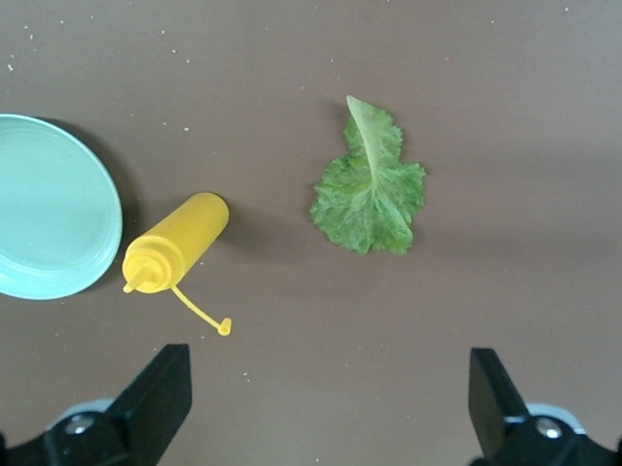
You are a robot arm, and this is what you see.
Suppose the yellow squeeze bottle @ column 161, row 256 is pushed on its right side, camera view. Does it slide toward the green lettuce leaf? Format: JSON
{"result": "no"}

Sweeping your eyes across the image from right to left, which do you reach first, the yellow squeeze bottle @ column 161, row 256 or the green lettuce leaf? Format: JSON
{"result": "the green lettuce leaf"}

